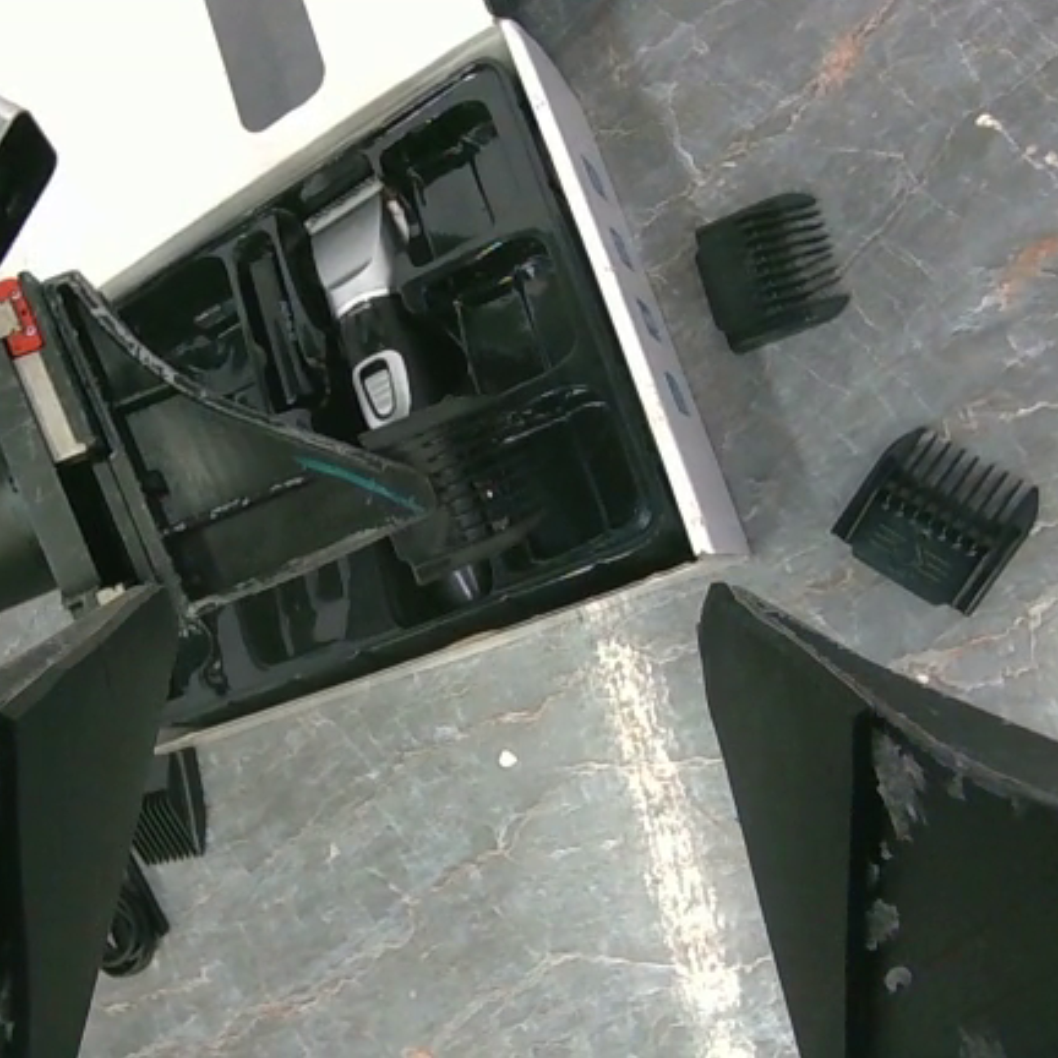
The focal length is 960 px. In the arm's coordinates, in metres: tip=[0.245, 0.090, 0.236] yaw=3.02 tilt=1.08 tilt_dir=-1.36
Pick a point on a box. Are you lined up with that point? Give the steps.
Box: at (211, 45)
Spot straight below the gripper: (765, 598)
Error right in the picture ≈ -0.204 m
Error up in the picture ≈ 0.237 m
Picture right, in the arm's axes = (cos(yaw), sin(yaw)) = (cos(3.02), sin(3.02)) = (-0.993, 0.121)
Picture up, in the arm's axes = (-sin(yaw), cos(yaw)) = (-0.121, -0.993)
Move = error right × picture right + error up × picture up = -0.204 × (-0.993, 0.121) + 0.237 × (-0.121, -0.993) = (0.174, -0.260) m
Goal = tip + move = (0.245, 0.090) + (0.174, -0.260) = (0.419, -0.170) m
Distance to move = √(0.174² + (-0.260)²) = 0.313 m
Lined up (within 0.02 m)? 0.313 ≥ 0.02, so no
